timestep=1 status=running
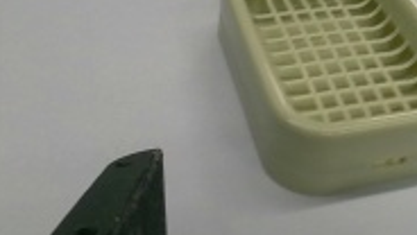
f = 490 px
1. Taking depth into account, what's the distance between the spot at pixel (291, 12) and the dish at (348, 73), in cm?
That's roughly 5.0cm.
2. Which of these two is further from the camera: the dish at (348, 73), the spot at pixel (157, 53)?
My answer is the spot at pixel (157, 53).
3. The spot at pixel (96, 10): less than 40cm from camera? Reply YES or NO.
YES.
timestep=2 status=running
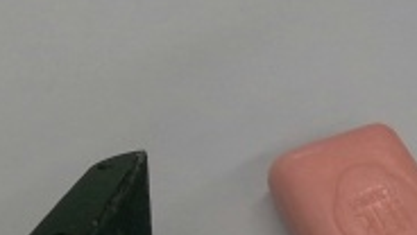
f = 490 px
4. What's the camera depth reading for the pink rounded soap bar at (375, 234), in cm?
16.0cm.
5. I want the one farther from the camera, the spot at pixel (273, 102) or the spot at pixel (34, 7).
The spot at pixel (34, 7) is further away.
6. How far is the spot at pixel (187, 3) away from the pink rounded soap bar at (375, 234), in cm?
Straight line: 16.1cm.
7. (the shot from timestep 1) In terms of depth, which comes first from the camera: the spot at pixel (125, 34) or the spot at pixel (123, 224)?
The spot at pixel (123, 224) is closer to the camera.
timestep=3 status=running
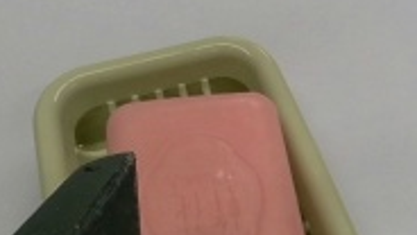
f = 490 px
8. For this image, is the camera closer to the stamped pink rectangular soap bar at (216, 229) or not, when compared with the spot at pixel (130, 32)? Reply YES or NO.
YES.
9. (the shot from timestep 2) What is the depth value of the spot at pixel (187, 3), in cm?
The camera is 26.7cm from the spot at pixel (187, 3).
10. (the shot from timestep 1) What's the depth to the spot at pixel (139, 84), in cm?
About 23.9cm from the camera.
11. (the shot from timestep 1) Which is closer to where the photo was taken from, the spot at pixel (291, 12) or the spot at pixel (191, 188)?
The spot at pixel (191, 188).
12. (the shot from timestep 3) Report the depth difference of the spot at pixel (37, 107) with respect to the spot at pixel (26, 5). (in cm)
-6.9cm.
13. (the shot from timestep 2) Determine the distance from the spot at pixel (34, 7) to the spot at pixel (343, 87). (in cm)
Straight line: 16.3cm.
